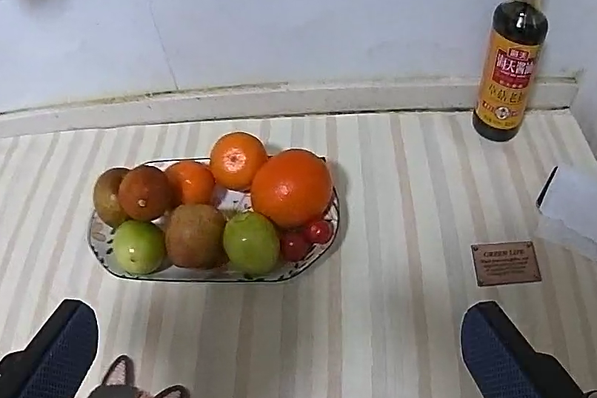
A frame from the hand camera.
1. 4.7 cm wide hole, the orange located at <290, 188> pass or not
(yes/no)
No
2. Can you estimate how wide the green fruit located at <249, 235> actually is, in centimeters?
Edge to edge, the green fruit located at <249, 235> spans 5.0 cm.
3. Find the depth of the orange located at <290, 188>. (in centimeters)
Relative to the camera, the orange located at <290, 188> sits at a depth of 43.0 cm.
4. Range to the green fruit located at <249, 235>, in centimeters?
Along the camera's viewing axis, the green fruit located at <249, 235> is 41.3 cm out.
